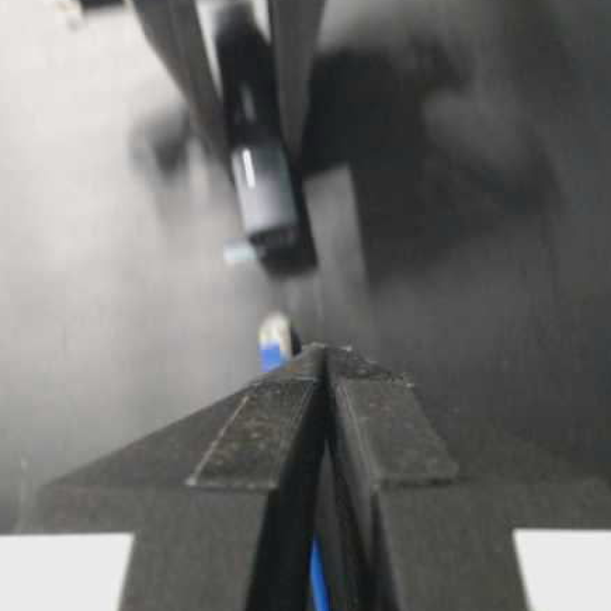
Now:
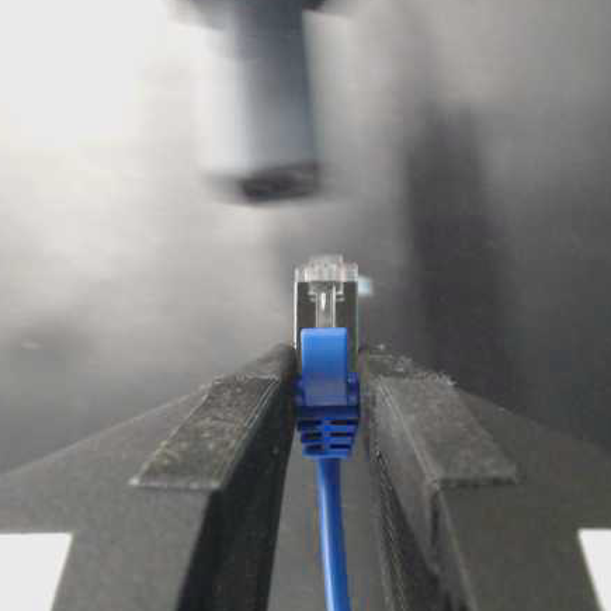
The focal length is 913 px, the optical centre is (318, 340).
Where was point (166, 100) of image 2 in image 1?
[129, 111]
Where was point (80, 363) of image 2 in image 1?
[70, 281]
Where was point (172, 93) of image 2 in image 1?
[133, 106]
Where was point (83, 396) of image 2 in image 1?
[72, 302]
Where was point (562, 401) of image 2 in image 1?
[408, 278]
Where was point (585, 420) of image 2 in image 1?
[424, 289]
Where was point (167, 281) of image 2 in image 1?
[132, 224]
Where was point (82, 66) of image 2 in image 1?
[69, 94]
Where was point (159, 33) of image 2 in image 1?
[124, 70]
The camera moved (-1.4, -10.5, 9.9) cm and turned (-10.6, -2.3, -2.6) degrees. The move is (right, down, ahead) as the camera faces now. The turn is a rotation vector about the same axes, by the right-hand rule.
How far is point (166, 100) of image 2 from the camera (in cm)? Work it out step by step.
Match in image 1: (129, 111)
Lens distortion: small
Corrected for the turn = (129, 111) rotated by (10.6, 2.3, 2.6) degrees = (171, -85)
Shift in y = -85 - 100 = -185 px
Pixels from centre = -85 - 340 = -425 px
Depth = (focal length * move down - pixels from centre * move ahead) / shift = (913 * (-10.5) - (-425) * 9.9) / (-185) = (-9586.5 - (-4207.5)) / (-185) = -5379 / (-185) = 29.1 cm
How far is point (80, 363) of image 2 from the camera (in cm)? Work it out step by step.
Match in image 1: (70, 281)
Lens distortion: small
Corrected for the turn = (70, 281) rotated by (10.6, 2.3, 2.6) degrees = (109, 98)
Shift in y = 98 - 363 = -265 px
Pixels from centre = 98 - 340 = -242 px
Depth = (focal length * move down - pixels from centre * move ahead) / shift = (913 * (-10.5) - (-242) * 9.9) / (-265) = (-9586.5 - (-2395.8)) / (-265) = -7190.7 / (-265) = 27.1 cm
